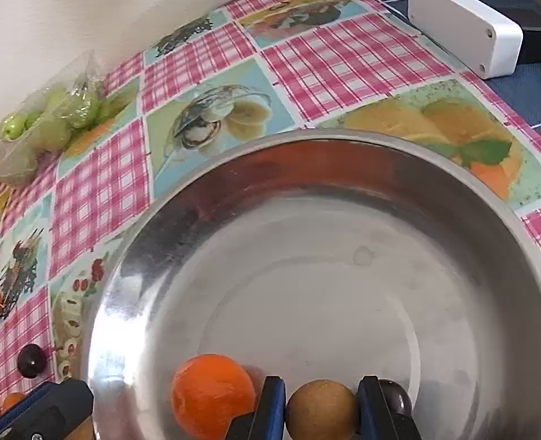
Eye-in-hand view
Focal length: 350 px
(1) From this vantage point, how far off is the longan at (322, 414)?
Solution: Close to 9.7 centimetres.
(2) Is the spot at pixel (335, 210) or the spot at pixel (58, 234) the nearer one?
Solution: Pretty sure it's the spot at pixel (335, 210).
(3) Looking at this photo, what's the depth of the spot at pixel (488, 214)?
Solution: I'd say 12.8 centimetres.
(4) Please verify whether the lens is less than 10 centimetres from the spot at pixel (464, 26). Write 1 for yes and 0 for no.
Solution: 0
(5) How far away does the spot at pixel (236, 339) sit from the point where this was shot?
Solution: It's about 17.1 centimetres away.
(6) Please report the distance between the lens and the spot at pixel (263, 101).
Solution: The spot at pixel (263, 101) sits about 26.1 centimetres away.
